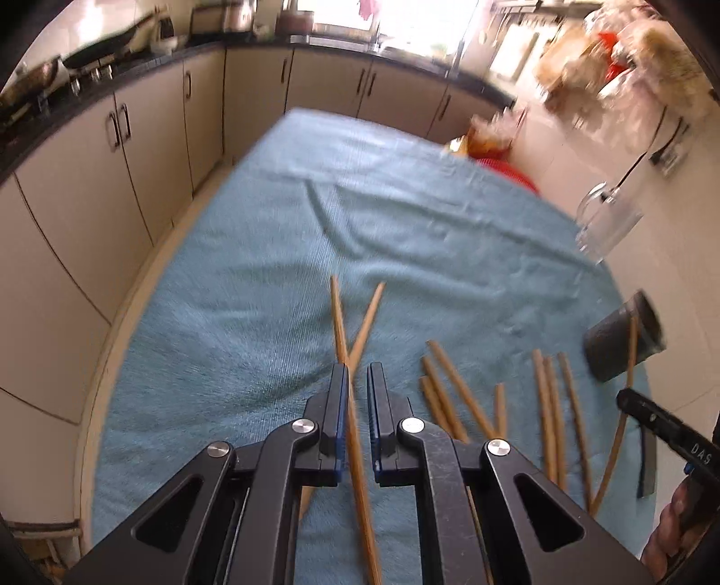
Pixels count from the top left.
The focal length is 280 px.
- How far from pixel [203, 361] is the blue cloth at [270, 315] (centimeters)? A rough figure will do. Say it as you would aloud.
- six centimetres
- Check: the blue cloth at [270, 315] nearer than 30 centimetres to camera?
- yes
- From the camera, how far is pixel [203, 361] (centimeters)? A rough figure will do. Say it as you would aloud.
- fifteen centimetres
